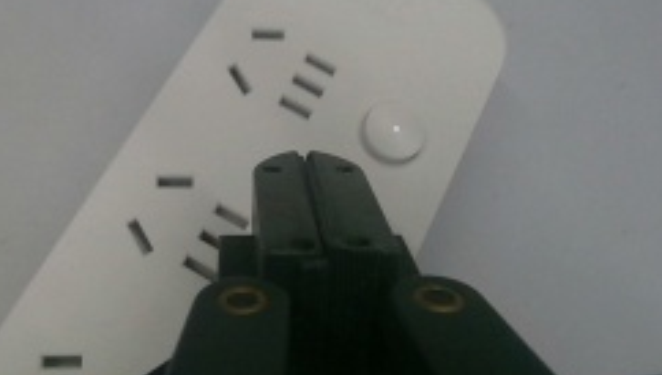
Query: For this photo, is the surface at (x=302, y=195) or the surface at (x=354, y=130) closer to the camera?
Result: The surface at (x=302, y=195).
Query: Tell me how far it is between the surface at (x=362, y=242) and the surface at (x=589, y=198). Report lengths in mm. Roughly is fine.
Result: Roughly 125 millimeters.
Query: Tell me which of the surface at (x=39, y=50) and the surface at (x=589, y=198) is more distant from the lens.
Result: The surface at (x=589, y=198).
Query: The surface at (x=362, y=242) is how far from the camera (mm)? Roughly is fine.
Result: Roughly 79 millimeters.
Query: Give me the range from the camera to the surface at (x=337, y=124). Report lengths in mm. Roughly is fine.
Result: Roughly 136 millimeters.
